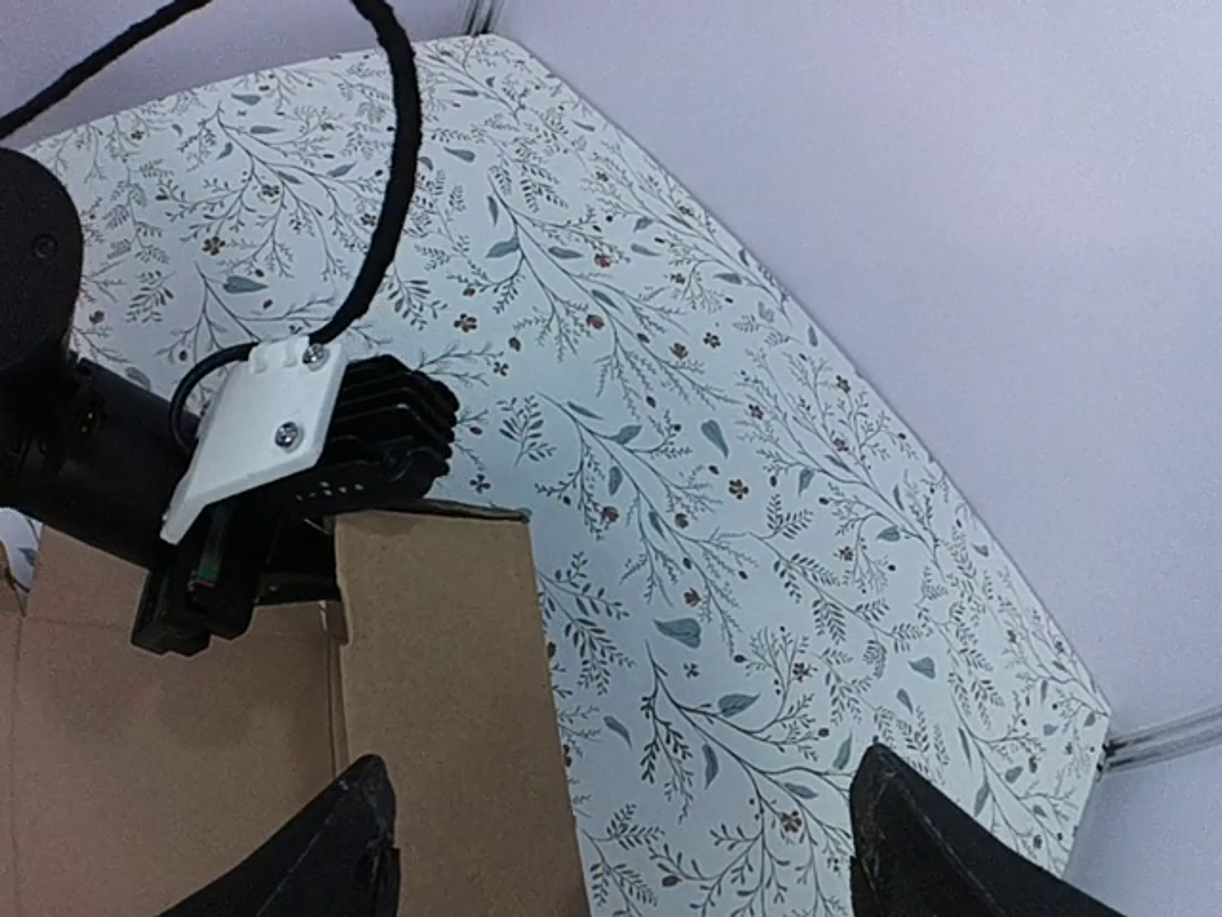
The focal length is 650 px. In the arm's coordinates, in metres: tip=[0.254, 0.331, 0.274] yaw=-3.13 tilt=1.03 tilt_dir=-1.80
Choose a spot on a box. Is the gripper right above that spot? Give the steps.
Box: pixel (149, 768)
Going straight down, the gripper lands at: (505, 800)
Error right in the picture ≈ -0.152 m
Error up in the picture ≈ -0.007 m, ignoring height (the point only appears above the landing spot because of the viewpoint)
Picture right, in the arm's axes = (cos(yaw), sin(yaw)) = (cos(-3.13), sin(-3.13)) = (-1.000, -0.012)
Picture up, in the arm's axes = (-sin(yaw), cos(yaw)) = (0.012, -1.000)
Move = error right × picture right + error up × picture up = -0.152 × (-1.000, -0.012) + (-0.007) × (0.012, -1.000) = (0.152, 0.009) m
Target = tip + move = (0.254, 0.331) + (0.152, 0.009) = (0.406, 0.340) m
Length of the move = √(0.152² + 0.009²) = 0.152 m
Lined up (within 0.02 m)? 0.152 ≥ 0.02, so no
